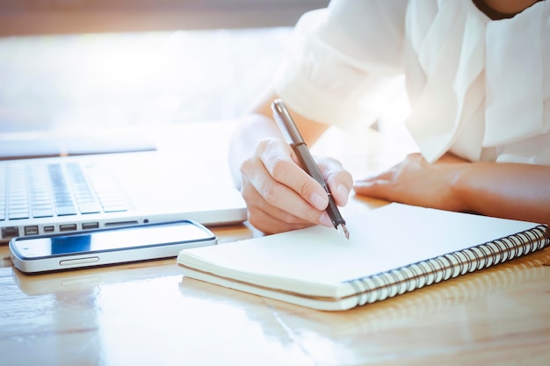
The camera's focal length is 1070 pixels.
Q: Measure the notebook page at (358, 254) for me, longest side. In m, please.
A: 0.208 meters.
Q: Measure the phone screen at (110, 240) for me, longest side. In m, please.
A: 0.120 meters.
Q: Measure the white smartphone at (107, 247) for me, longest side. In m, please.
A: 0.125 meters.
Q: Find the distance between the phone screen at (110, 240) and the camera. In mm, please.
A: 669 millimeters.
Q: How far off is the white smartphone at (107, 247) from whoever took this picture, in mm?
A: 654 millimeters.
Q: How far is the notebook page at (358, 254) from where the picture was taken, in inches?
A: 23.9 inches.
